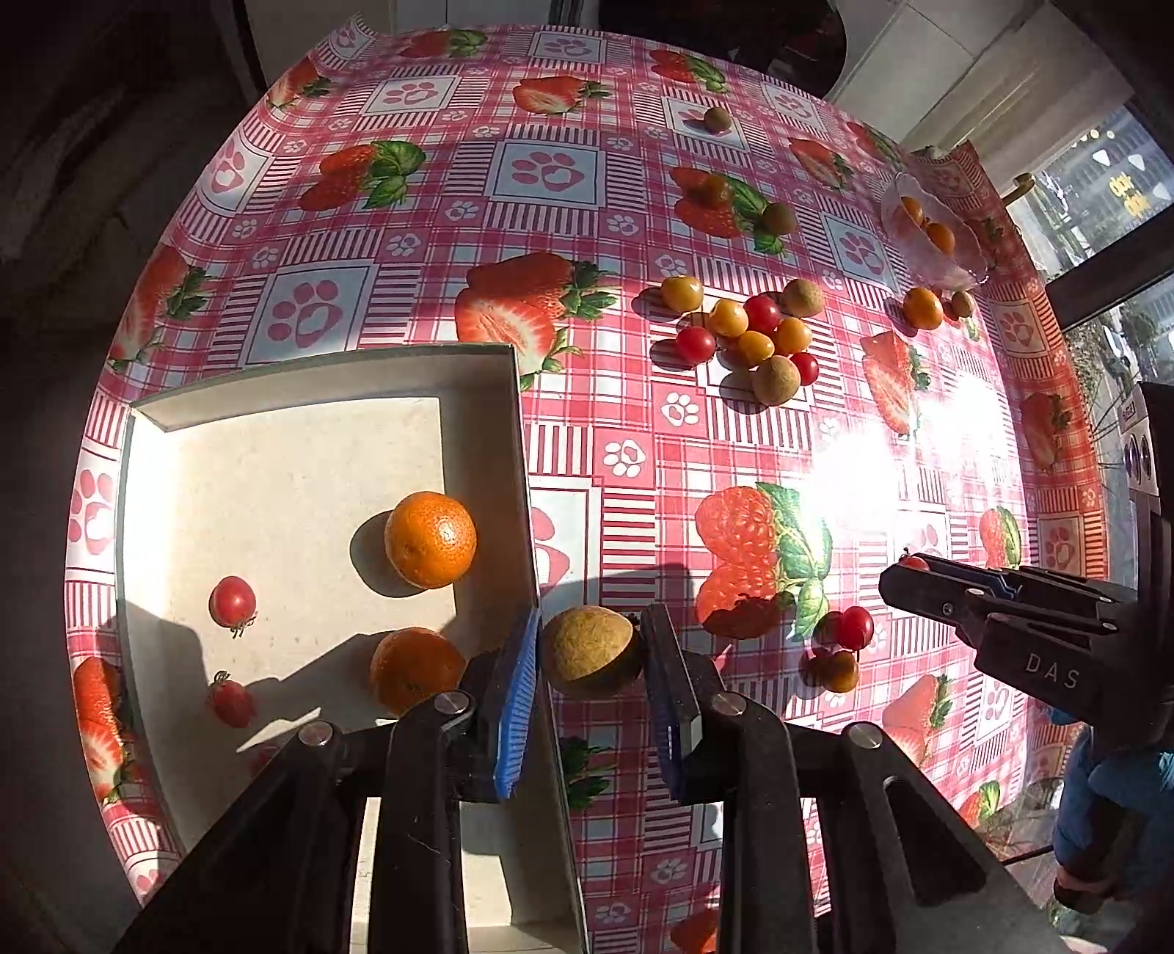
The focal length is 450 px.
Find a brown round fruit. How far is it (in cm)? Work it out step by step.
Position in the image: (588, 650)
Endpoints: (539, 655), (639, 649)
Size in pixels = √((639 − 539)² + (655 − 649)²) = 100 px
True size ≈ 2.5 cm
Distance from the camera = focal length × true size / size in pixels = 450 × 2.5 / 100 = 11.2 cm
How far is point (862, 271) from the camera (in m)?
0.278
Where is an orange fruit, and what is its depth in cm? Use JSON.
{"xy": [430, 534], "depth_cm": 15.8}
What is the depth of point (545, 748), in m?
0.171
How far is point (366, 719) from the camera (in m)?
0.168
